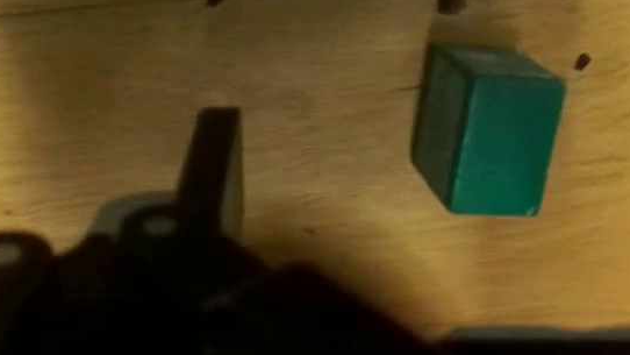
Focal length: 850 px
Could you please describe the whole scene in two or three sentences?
A green block rests on a light wooden surface with visible grain and a few small dark marks. Dark, shadowy parts of a gripper reach in from the lower left, and the lighting is dim and yellowish.
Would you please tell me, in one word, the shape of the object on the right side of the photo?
Cuboid
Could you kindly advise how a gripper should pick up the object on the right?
Open the jaws around two opposite flat sides, then close them gently and lift straight away from the surface.
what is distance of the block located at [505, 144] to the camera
9.0 in
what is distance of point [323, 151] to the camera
10.1 in
